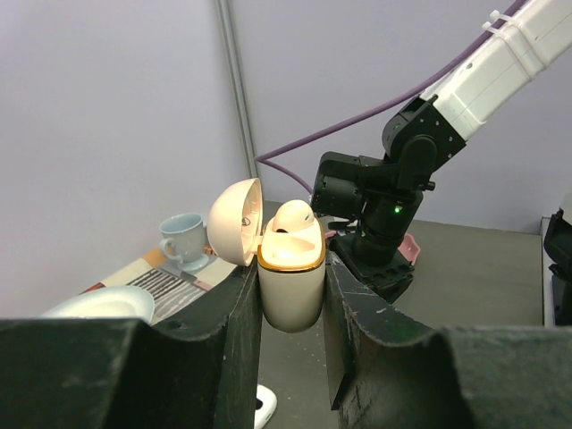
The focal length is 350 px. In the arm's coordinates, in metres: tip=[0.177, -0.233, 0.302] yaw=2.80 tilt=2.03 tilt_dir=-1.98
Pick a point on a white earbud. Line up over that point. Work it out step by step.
White earbud: at (295, 216)
Spot straight below the gripper: (292, 259)
Offset right in the image ≈ 0.004 m
Offset up in the image ≈ -0.008 m (as if seen from straight overhead; perspective puts the point's pixel above the landing spot)
Image right, in the arm's axes = (cos(yaw), sin(yaw)) = (cos(2.80), sin(2.80)) = (-0.942, 0.335)
Image up, in the arm's axes = (-sin(yaw), cos(yaw)) = (-0.335, -0.942)
Move = offset right · image right + offset up · image up = 0.004 · (-0.942, 0.335) + (-0.008) · (-0.335, -0.942) = (-0.001, 0.009) m
Target = tip + move = (0.177, -0.233) + (-0.001, 0.009) = (0.176, -0.224) m
Length of the move = √((-0.001)² + 0.009²) = 0.009 m
Lined up already (within 0.02 m)? 0.009 < 0.02, so yes
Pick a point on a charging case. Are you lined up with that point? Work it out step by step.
Charging case: at (290, 258)
Spot straight below the gripper: (292, 259)
Offset right in the image ≈ 0.003 m
Offset up in the image ≈ -0.034 m
Image right, in the arm's axes = (cos(yaw), sin(yaw)) = (cos(2.80), sin(2.80)) = (-0.942, 0.335)
Image up, in the arm's axes = (-sin(yaw), cos(yaw)) = (-0.335, -0.942)
Move = offset right · image right + offset up · image up = 0.003 · (-0.942, 0.335) + (-0.034) · (-0.335, -0.942) = (0.009, 0.033) m
Target = tip + move = (0.177, -0.233) + (0.009, 0.033) = (0.186, -0.200) m
Length of the move = √(0.009² + 0.033²) = 0.034 m
Lined up (within 0.02 m)? 0.034 ≥ 0.02, so no
